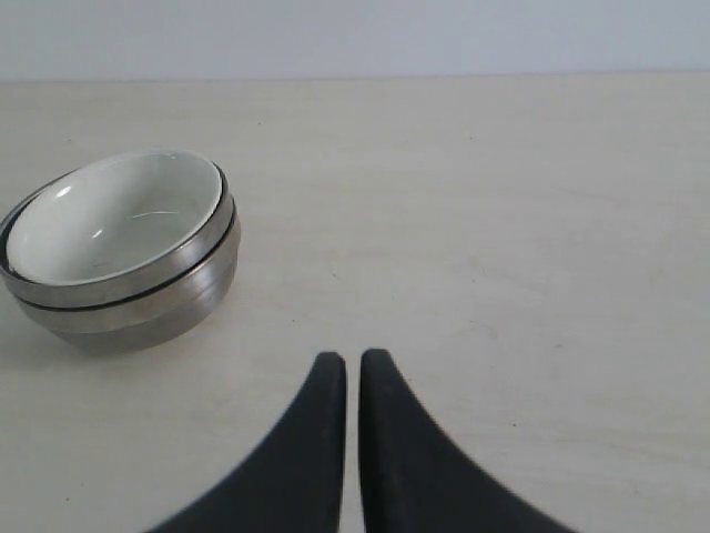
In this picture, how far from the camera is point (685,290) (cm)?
about 34.9 cm
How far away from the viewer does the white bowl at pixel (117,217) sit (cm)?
about 38.0 cm
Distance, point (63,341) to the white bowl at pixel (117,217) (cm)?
about 8.9 cm
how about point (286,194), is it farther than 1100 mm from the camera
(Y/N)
N
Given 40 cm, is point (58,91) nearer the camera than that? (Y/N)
N
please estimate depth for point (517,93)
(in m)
about 0.593 m
